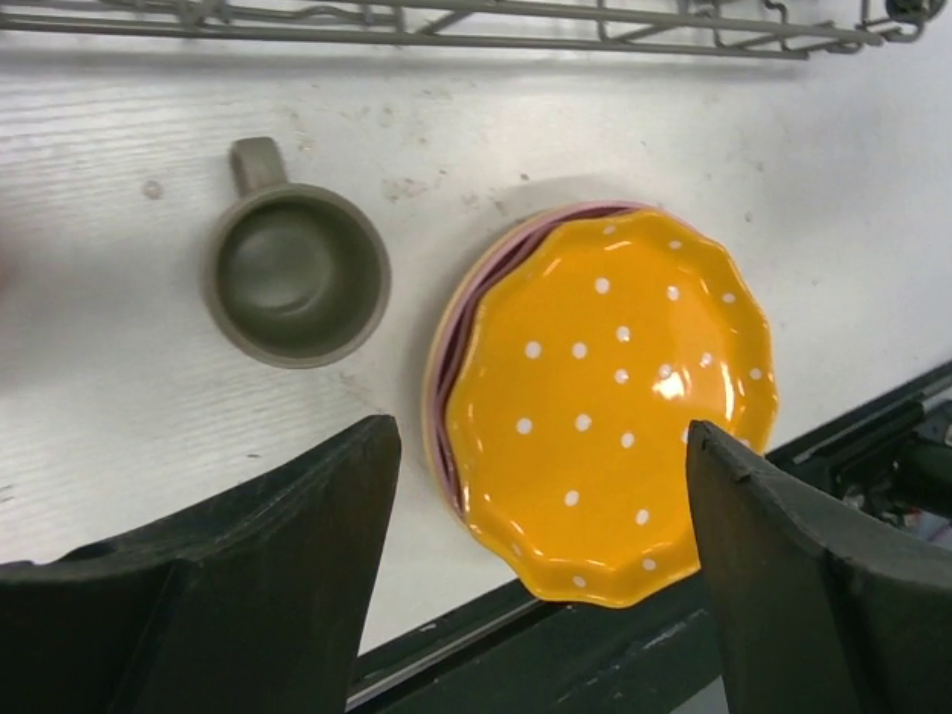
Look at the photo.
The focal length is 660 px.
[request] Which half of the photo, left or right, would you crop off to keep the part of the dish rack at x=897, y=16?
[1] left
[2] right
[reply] 1
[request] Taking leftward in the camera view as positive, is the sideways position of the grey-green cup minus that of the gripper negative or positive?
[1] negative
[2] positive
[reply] 2
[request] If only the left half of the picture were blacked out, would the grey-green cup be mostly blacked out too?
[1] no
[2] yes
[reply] 2
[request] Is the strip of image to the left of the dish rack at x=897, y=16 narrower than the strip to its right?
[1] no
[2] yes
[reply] 1
